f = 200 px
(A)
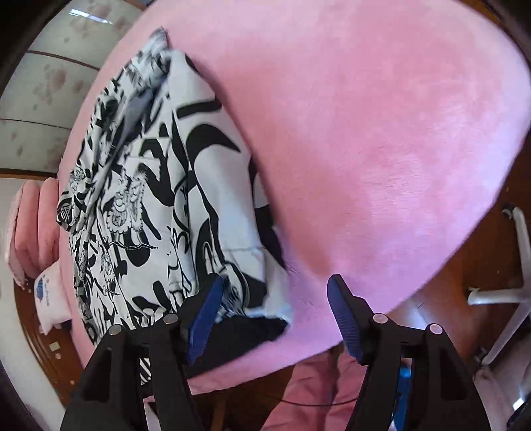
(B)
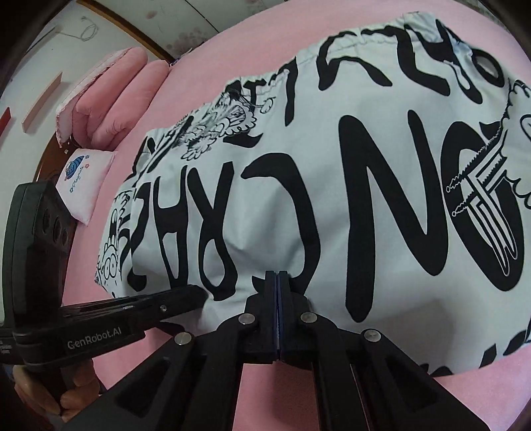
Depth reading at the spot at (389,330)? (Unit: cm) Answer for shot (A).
6.3 centimetres

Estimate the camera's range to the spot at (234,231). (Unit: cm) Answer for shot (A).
11.2 centimetres

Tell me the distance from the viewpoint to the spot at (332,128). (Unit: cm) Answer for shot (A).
12.2 centimetres

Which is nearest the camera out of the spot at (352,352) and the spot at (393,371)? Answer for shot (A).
the spot at (393,371)

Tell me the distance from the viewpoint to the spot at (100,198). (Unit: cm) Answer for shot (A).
24.3 centimetres

